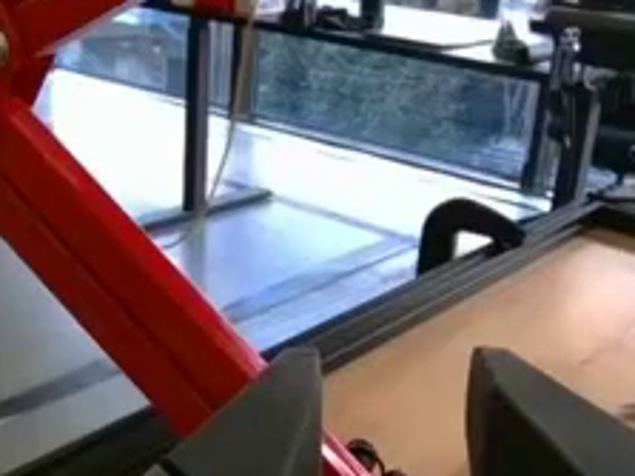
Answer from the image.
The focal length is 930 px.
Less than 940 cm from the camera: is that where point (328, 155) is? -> yes
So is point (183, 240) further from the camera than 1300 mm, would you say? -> yes
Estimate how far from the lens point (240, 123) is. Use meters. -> 3.993 m from the camera.
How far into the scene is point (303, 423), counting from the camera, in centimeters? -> The camera is 8.2 cm from point (303, 423).
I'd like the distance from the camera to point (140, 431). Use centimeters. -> It's 41.4 cm away.
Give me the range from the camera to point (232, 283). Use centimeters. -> Around 276.6 cm.
